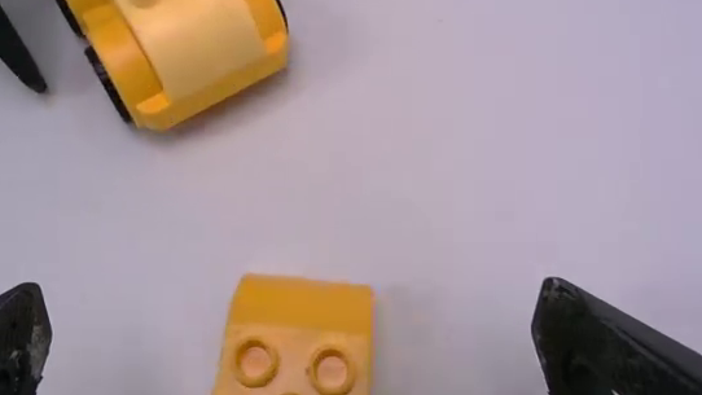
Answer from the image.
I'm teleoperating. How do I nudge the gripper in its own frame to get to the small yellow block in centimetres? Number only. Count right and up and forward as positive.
[0.0, -1.4, 0.9]

